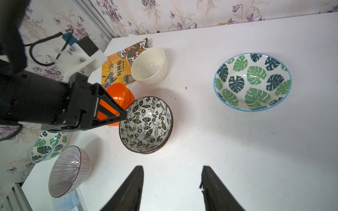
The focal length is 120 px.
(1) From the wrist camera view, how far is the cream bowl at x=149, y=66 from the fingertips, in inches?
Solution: Close to 14 inches.
